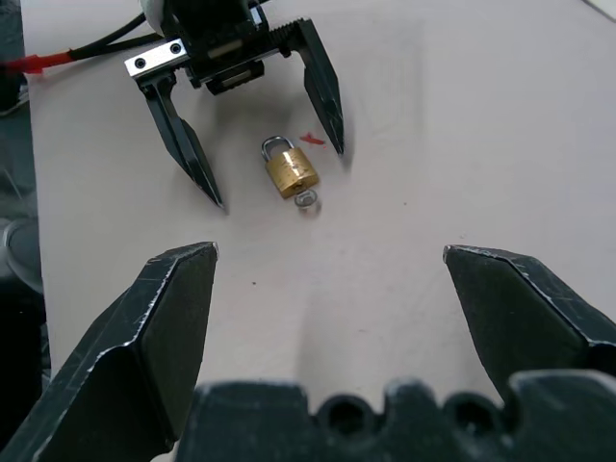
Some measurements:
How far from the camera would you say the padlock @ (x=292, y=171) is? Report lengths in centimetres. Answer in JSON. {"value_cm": 20}
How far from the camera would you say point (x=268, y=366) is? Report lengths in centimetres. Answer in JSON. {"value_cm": 17}
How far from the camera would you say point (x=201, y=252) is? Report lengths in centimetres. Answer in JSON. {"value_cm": 9}
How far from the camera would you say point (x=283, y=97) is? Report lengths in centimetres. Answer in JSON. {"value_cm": 23}
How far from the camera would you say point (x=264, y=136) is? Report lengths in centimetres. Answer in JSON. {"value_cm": 22}
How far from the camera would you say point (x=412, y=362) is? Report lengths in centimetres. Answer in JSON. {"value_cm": 16}
